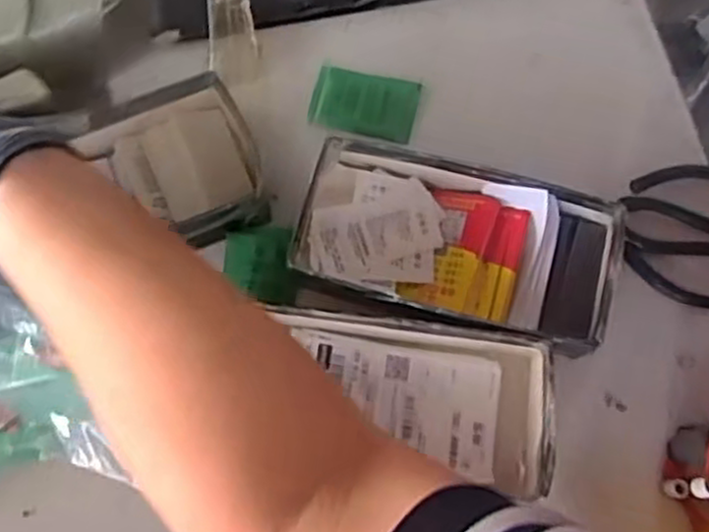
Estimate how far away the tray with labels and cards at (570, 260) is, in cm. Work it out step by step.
Edge pixels: (301, 209), (612, 281)
Physical span ≈ 22.5 cm
Apparent span = √((612 − 301)² + (281 − 209)²) = 319 px
Focal length ≈ 760 px
Depth = focal length × physical span ÷ apparent span = 760 × 22.5 ÷ 319 = 53.6 cm
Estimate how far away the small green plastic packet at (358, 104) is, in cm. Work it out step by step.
Edge pixels: (312, 92), (417, 113)
Physical span ≈ 8.4 cm
Apparent span = √((417 − 312)² + (113 − 92)²) = 107 px
Depth = focal length × physical span ÷ apparent span = 760 × 8.4 ÷ 107 = 59.7 cm
